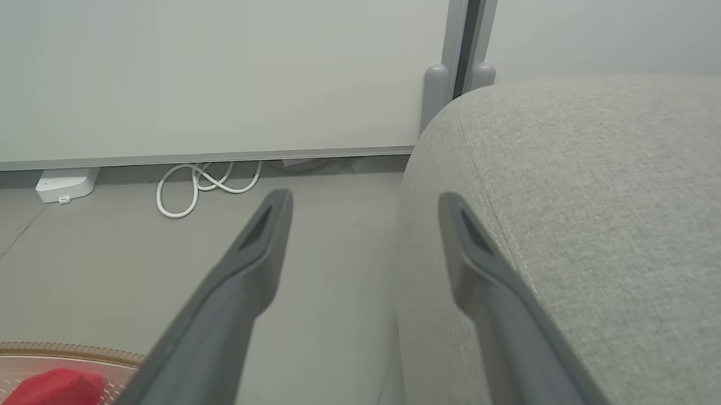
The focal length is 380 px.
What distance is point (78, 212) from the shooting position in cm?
69.6

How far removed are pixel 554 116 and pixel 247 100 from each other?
0.508 m

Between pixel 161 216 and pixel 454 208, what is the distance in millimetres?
713

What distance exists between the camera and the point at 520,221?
203mm

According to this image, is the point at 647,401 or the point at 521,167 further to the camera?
the point at 521,167

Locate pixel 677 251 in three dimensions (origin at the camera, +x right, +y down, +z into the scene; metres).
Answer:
(0.143, 0.022, 0.162)

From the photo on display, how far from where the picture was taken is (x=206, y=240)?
2.114 feet

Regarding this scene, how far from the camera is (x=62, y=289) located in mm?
574

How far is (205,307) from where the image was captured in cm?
7.1

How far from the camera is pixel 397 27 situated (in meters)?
0.556

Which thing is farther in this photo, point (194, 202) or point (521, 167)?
point (194, 202)

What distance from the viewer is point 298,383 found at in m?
0.475

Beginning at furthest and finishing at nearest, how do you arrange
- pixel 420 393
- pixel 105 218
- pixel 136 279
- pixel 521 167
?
pixel 105 218, pixel 136 279, pixel 420 393, pixel 521 167

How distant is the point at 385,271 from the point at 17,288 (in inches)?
22.59

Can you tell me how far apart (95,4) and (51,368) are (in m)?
0.477

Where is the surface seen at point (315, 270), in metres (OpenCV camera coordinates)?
(-0.073, 0.109, 0.601)

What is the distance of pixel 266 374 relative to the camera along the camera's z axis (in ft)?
1.587

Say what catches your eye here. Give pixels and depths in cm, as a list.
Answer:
- seat (684, 215): 17.5 cm
